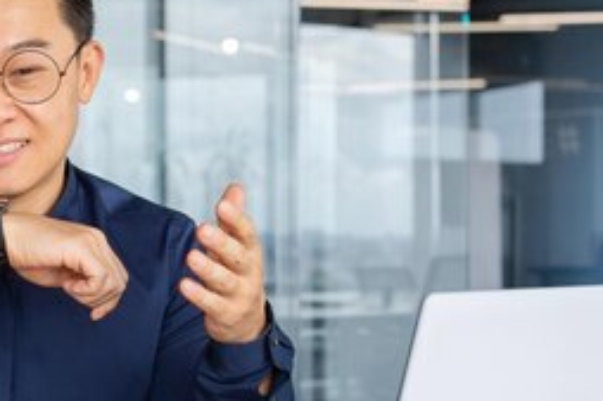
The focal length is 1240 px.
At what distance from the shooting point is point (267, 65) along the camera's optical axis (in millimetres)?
4602

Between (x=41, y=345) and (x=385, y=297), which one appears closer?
(x=41, y=345)

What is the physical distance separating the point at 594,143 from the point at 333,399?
213 centimetres

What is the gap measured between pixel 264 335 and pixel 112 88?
306cm

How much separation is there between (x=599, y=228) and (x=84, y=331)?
15.6 ft

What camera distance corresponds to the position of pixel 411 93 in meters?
4.90

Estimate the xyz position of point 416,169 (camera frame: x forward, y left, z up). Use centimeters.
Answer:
(491, -45, 12)

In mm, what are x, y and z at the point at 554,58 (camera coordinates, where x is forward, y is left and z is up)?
(5901, -1166, 661)

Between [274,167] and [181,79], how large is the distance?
47 cm

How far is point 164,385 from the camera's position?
1.75 meters

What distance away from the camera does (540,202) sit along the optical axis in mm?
5824

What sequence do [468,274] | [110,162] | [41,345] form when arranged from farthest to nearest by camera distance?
[468,274], [110,162], [41,345]

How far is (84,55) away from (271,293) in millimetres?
2835

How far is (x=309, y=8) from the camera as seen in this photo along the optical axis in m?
4.65

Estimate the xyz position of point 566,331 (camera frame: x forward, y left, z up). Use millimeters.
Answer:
(1096, -227, -113)

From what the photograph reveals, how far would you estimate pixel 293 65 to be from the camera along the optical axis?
4.63 m

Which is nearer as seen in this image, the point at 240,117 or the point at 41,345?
the point at 41,345

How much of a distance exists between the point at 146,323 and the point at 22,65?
400 millimetres

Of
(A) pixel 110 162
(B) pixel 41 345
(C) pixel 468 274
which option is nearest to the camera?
(B) pixel 41 345

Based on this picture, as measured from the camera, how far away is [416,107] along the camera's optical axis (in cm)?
492

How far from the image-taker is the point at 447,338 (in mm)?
970

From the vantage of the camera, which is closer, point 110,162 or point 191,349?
point 191,349

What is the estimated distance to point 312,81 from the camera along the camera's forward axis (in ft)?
15.3
